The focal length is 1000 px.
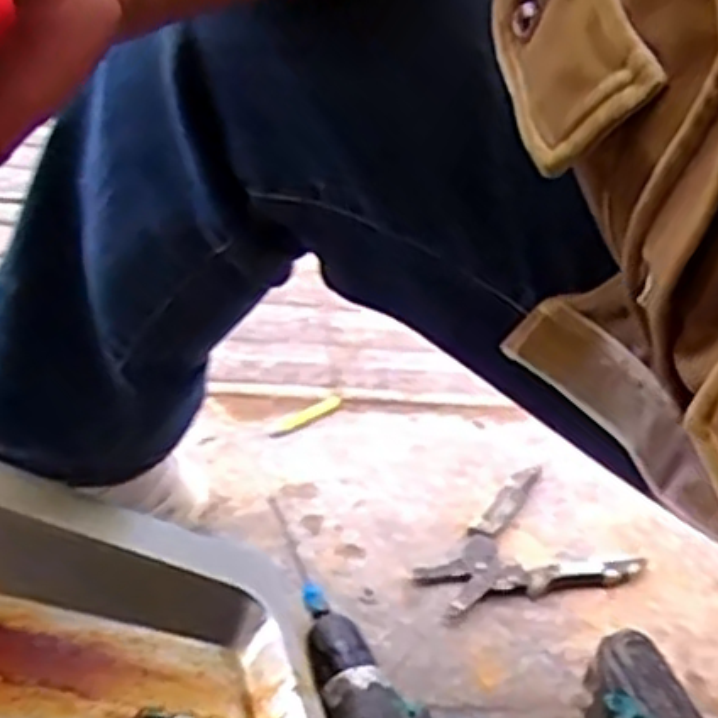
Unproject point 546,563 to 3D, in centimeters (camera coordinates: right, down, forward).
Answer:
(13.8, 15.2, 75.7)

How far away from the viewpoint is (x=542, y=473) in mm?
828

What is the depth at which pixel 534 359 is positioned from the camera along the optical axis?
419 millimetres

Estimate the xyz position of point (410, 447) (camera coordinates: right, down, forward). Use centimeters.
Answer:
(4.2, 7.4, 83.8)

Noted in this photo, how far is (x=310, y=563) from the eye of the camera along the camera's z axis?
28.61 inches

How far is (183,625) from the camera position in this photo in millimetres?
557

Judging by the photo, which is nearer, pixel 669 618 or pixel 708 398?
pixel 708 398

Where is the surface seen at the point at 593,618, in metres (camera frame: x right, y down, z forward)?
(0.166, 0.186, 0.729)

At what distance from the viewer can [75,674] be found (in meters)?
0.49

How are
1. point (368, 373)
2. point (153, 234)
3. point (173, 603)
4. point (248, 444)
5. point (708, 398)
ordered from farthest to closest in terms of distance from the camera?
point (368, 373), point (248, 444), point (173, 603), point (153, 234), point (708, 398)

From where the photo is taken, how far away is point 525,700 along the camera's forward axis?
0.67 metres

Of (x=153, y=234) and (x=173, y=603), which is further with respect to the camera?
(x=173, y=603)

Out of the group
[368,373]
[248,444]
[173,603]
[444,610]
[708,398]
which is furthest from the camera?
[368,373]

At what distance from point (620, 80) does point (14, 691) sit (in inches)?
14.83

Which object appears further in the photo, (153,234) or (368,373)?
(368,373)

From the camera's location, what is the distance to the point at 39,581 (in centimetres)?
50.1

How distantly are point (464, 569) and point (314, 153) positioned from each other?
411 millimetres

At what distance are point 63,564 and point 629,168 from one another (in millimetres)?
362

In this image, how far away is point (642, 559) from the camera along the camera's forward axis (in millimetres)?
765

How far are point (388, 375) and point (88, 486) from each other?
34.5 centimetres

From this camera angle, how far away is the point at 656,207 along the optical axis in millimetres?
256

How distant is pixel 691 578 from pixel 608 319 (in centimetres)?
41.9

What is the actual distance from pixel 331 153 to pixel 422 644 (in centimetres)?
39.8
